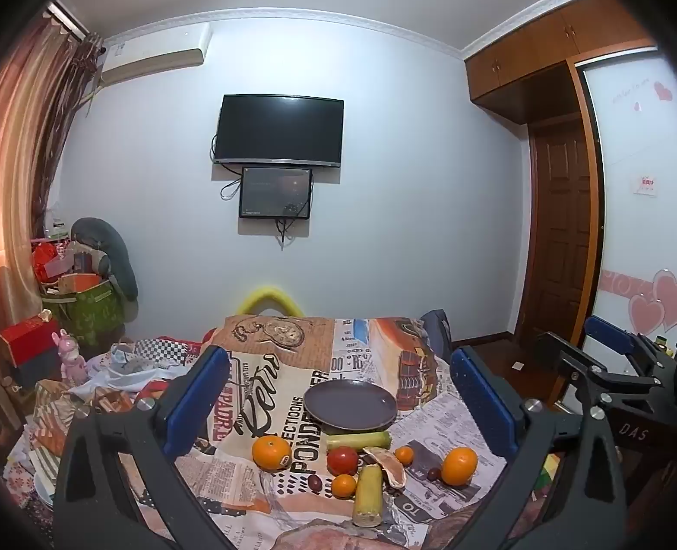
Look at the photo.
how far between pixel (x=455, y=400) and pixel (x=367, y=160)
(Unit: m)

The real-world distance between pixel (x=455, y=400) and pixel (x=367, y=160) is approximately 1.42 m.

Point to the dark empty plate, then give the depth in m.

(x=350, y=404), 0.52 m

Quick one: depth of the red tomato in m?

From the viewpoint of this photo, the red tomato is 0.33 m away.

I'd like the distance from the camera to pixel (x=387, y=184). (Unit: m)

Looking through the camera, pixel (x=387, y=184) is about 1.58 m away.

